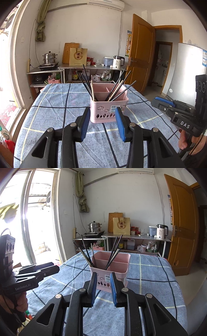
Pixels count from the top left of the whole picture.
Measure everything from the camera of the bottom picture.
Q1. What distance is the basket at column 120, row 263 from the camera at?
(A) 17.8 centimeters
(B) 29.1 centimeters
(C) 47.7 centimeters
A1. B

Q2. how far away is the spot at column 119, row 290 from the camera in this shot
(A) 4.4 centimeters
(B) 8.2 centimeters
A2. B

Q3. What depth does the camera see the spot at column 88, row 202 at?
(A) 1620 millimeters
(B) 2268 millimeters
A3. A

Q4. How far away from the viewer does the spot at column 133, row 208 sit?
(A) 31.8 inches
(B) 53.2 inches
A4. B

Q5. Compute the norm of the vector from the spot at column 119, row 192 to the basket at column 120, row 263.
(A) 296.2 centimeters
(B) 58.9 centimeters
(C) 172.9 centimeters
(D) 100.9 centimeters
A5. C

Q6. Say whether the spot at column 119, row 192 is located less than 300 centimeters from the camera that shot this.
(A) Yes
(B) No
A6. A

